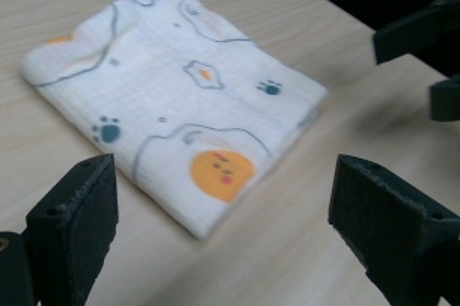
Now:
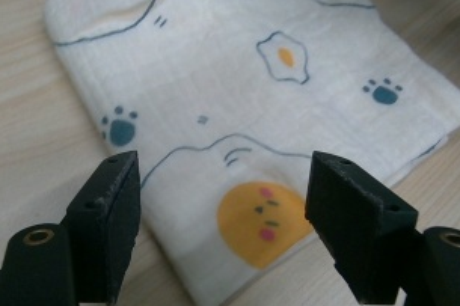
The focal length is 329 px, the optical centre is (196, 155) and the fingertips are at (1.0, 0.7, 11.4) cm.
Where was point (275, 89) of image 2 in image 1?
[204, 94]
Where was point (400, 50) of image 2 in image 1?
[274, 63]
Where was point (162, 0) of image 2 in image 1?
[112, 48]
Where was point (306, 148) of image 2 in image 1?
[235, 124]
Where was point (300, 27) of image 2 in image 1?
[208, 57]
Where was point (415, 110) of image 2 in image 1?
[293, 95]
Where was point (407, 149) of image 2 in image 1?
[295, 117]
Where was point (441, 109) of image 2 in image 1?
[307, 92]
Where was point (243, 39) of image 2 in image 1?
[174, 66]
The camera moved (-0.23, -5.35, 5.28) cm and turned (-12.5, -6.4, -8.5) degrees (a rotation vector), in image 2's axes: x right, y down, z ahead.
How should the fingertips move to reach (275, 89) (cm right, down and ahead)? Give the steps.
In image 1: (204, 94)
Lens distortion: small
With the camera's turn undone = (204, 94) rotated by (12.5, 6.4, 8.5) degrees = (258, 19)
Parallax in y = 19 − 89 = -70 px
Pixels from centre = 19 − 155 = -136 px
Depth = (focal length × move down − pixels from centre × move ahead) ÷ parallax = (329 × (-5.35) − (-136) × 5.28) ÷ (-70) = (-1760.15 − (-718.08)) ÷ (-70) = -1042.07 ÷ (-70) = 14.9 cm
Right of the camera = (x − centre x) × depth ÷ focal length = (275 − 196) × 14.9 ÷ 329 = 3.6 cm
Down from the camera = (y − centre y) × depth ÷ focal length = (89 − 155) × 14.9 ÷ 329 = -3.0 cm
Offset = (right, down, depth) − fingertips = (3.6, -3.0, 14.9) − (1.0, 0.7, 11.4) = (2.6, -3.7, 3.5) cm
Between the fingers? no
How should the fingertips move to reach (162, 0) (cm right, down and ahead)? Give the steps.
In image 1: (112, 48)
Lens distortion: small
With the camera's turn undone = (112, 48) rotated by (12.5, 6.4, 8.5) degrees = (167, -45)
Parallax in y = -45 − 0 = -45 px
Pixels from centre = -45 − 155 = -200 px
Depth = (focal length × move down − pixels from centre × move ahead) ÷ parallax = (329 × (-5.35) − (-200) × 5.28) ÷ (-45) = (-1760.15 − (-1056)) ÷ (-45) = -704.15 ÷ (-45) = 15.6 cm
Right of the camera = (x − centre x) × depth ÷ focal length = (162 − 196) × 15.6 ÷ 329 = -1.6 cm
Down from the camera = (y − centre y) × depth ÷ focal length = (0 − 155) × 15.6 ÷ 329 = -7.3 cm
Offset = (right, down, depth) − fingertips = (-1.6, -7.3, 15.6) − (1.0, 0.7, 11.4) = (-2.6, -8.0, 4.2) cm
Between the fingers? no
